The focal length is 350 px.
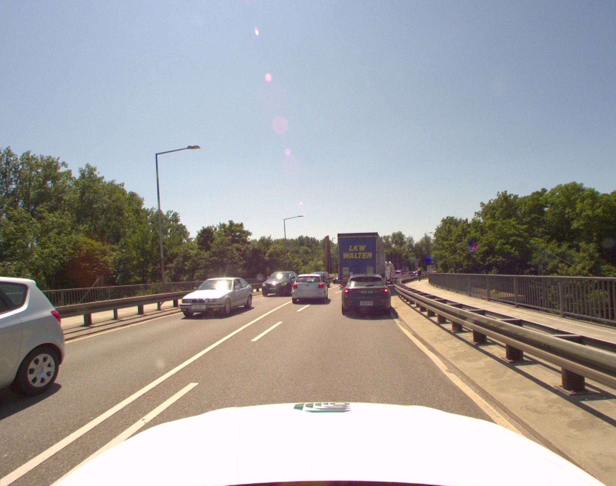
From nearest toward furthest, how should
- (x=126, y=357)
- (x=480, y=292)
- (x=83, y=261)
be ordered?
(x=126, y=357)
(x=480, y=292)
(x=83, y=261)

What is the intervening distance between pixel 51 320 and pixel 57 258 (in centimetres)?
4855

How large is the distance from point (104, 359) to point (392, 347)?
214 inches

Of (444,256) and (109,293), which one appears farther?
(444,256)

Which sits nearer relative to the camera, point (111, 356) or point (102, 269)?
point (111, 356)

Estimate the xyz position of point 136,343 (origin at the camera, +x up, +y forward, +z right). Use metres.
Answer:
(-2.21, 7.56, -3.76)

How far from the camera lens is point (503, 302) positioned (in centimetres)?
1176

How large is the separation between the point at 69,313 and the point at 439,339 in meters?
6.52

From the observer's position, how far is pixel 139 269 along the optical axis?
51.0 meters

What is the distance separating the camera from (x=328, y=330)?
8.84 m

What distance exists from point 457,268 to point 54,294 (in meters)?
52.1

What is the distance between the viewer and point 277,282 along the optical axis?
896 inches

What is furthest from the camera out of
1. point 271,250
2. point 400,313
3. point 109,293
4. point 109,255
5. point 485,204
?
point 485,204

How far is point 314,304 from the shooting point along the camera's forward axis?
1591cm

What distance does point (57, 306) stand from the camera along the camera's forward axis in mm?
4987

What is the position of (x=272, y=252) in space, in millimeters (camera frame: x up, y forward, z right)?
(-1287, 43743, -4453)

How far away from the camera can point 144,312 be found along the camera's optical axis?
12.9m

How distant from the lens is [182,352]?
6644 millimetres

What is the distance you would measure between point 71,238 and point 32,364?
164 ft

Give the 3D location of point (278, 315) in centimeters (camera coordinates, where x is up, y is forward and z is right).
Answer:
(-259, 1225, -105)

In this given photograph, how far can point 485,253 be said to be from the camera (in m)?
50.8

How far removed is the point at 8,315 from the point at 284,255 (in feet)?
141

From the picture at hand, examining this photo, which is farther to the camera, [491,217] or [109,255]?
[491,217]
